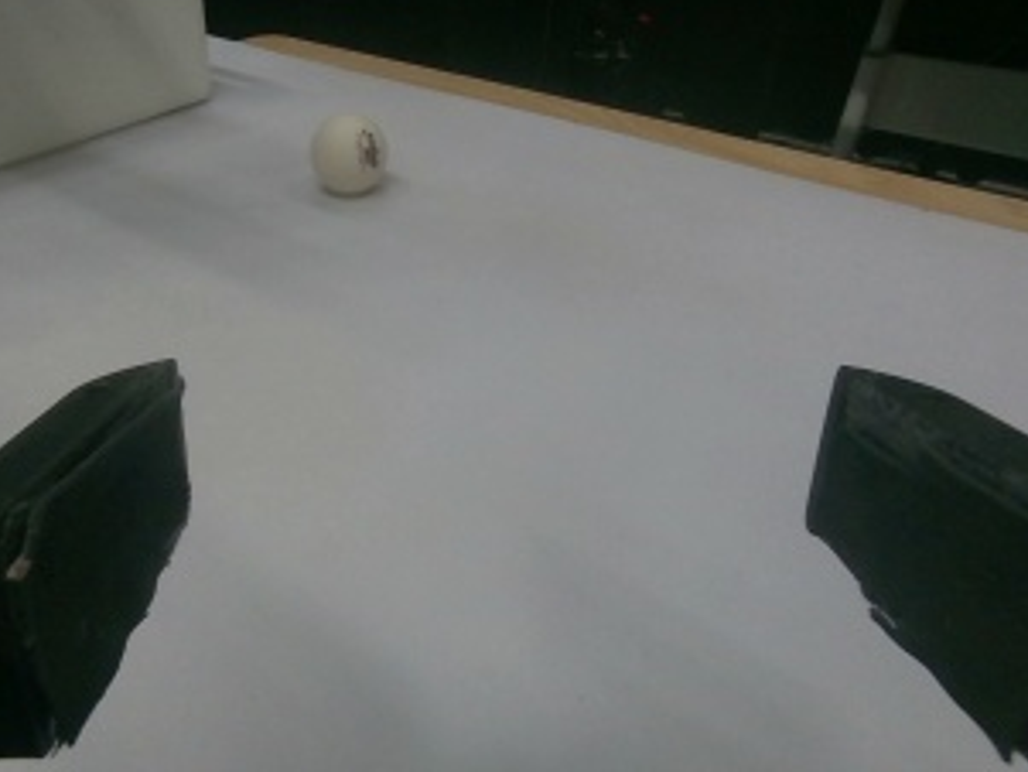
Side to side, the width of the ball is about 3.8 centimeters.
In this image, the depth of the ball is roughly 36.9 centimeters.
